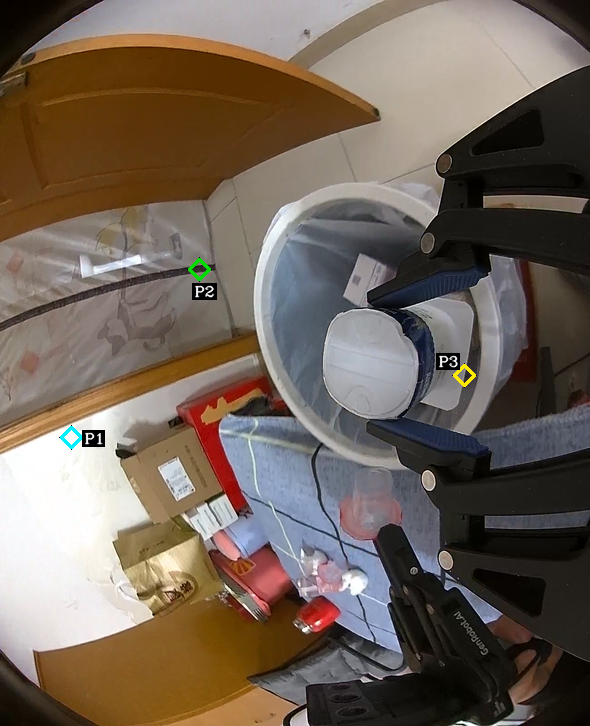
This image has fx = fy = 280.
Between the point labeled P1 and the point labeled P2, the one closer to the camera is the point labeled P1.
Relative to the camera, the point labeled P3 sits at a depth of 0.134 m.
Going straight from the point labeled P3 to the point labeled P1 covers 1.028 m.
